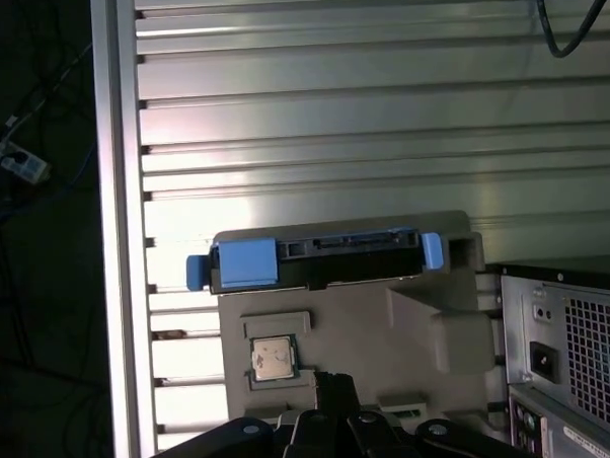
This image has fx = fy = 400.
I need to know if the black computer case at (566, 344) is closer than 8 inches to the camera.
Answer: No.
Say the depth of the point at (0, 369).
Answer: About 44.2 inches.
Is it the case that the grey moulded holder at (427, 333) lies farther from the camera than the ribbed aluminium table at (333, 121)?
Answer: No.
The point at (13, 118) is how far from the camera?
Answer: About 45.4 inches.
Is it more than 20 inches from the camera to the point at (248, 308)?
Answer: No.
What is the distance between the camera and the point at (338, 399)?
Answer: About 5.0 inches.
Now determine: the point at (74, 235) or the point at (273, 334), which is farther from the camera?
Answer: The point at (74, 235).
